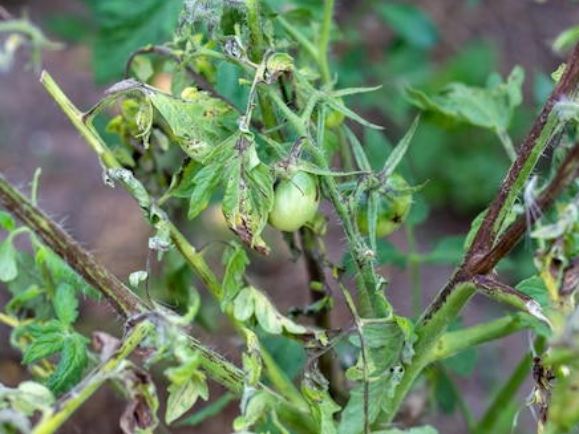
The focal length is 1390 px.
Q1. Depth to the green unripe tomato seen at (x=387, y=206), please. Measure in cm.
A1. 70.3 cm.

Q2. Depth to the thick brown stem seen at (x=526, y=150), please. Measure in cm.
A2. 61.4 cm.

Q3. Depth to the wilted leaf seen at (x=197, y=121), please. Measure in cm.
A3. 65.4 cm.

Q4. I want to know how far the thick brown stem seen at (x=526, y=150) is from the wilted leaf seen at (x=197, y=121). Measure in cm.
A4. 15.7 cm.

